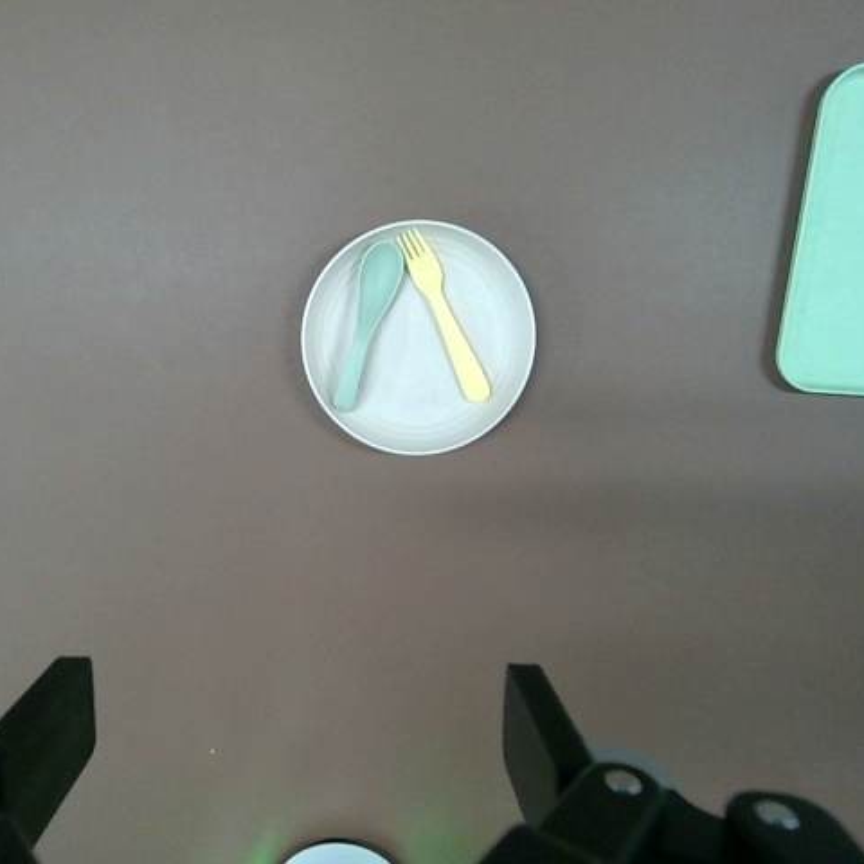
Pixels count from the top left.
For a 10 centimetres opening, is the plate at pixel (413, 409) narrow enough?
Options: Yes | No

No

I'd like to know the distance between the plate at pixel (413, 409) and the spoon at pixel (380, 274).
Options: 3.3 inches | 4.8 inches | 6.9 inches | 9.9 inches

4.8 inches

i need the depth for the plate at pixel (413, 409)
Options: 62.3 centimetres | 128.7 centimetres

62.3 centimetres

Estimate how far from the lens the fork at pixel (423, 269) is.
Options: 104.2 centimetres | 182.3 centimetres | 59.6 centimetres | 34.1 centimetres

59.6 centimetres

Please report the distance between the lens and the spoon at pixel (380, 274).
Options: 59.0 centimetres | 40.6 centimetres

59.0 centimetres

